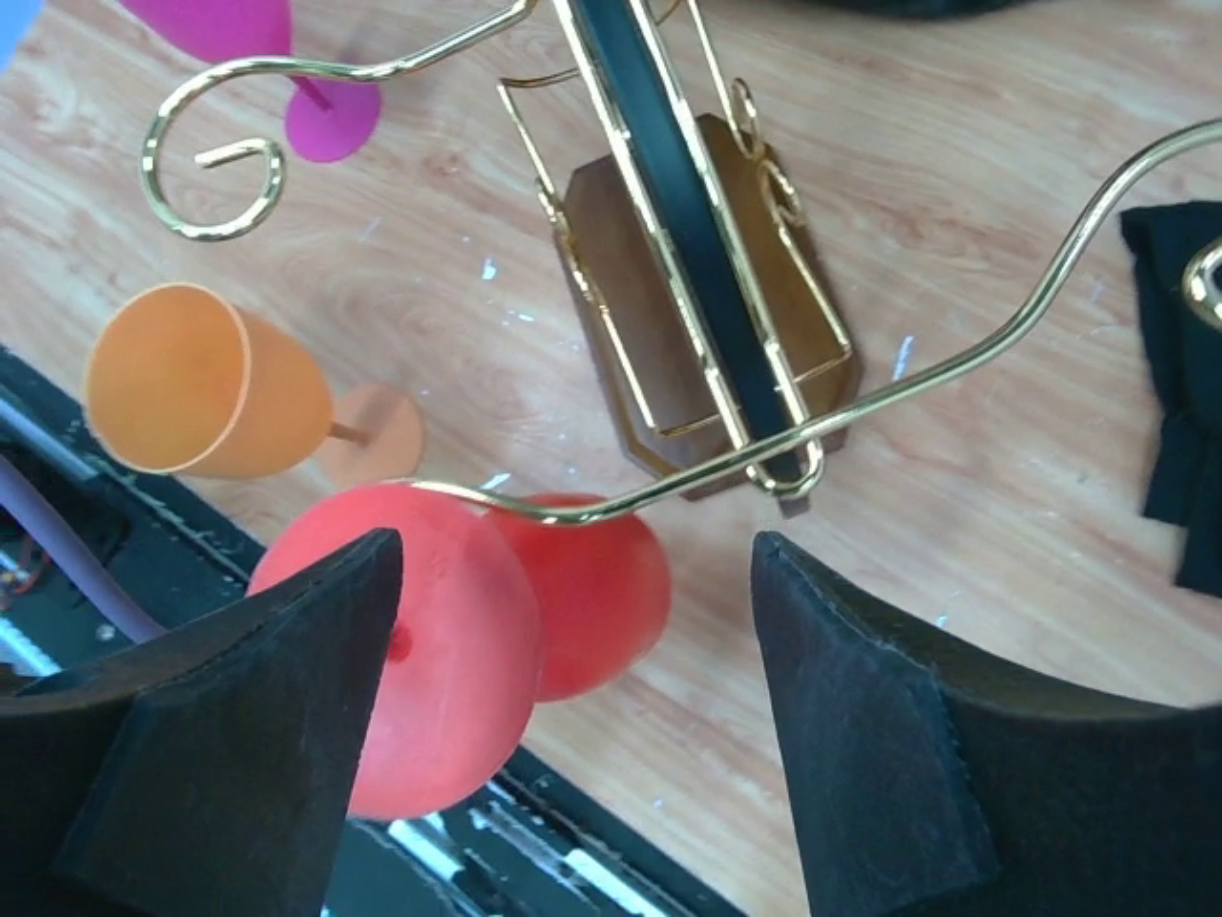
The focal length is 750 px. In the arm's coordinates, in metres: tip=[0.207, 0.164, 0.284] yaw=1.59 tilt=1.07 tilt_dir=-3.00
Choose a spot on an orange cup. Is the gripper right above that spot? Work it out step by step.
Orange cup: pixel (201, 390)
Spot straight below the gripper: (702, 581)
Error right in the image ≈ -0.233 m
Error up in the image ≈ 0.091 m
Image right, in the arm's axes = (cos(yaw), sin(yaw)) = (cos(1.59), sin(1.59)) = (-0.019, 1.000)
Image up, in the arm's axes = (-sin(yaw), cos(yaw)) = (-1.000, -0.019)
Move = error right · image right + error up · image up = -0.233 · (-0.019, 1.000) + 0.091 · (-1.000, -0.019) = (-0.087, -0.235) m
Goal = tip + move = (0.207, 0.164) + (-0.087, -0.235) = (0.120, -0.071) m
Distance to move = √((-0.087)² + (-0.235)²) = 0.251 m
Lined up (within 0.02 m)? 0.251 ≥ 0.02, so no
